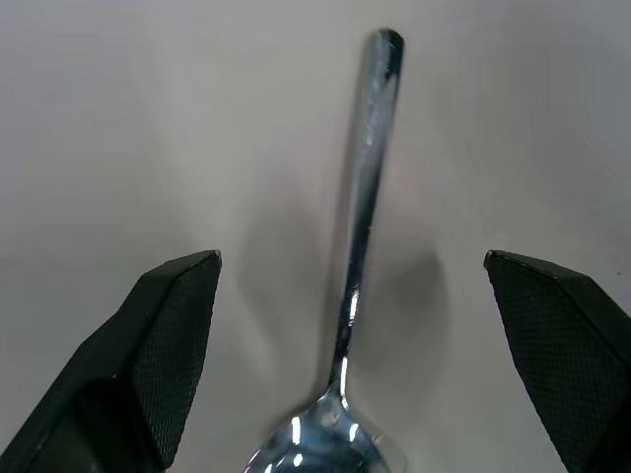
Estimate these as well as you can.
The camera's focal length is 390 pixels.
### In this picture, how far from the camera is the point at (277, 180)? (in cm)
11.2 centimeters

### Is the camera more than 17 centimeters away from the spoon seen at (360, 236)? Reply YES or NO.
NO

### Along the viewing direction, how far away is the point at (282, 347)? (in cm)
10.9 centimeters

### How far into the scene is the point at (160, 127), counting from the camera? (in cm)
11.3 centimeters

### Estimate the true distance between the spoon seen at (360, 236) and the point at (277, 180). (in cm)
2.8 centimeters

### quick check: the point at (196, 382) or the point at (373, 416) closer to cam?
The point at (196, 382)

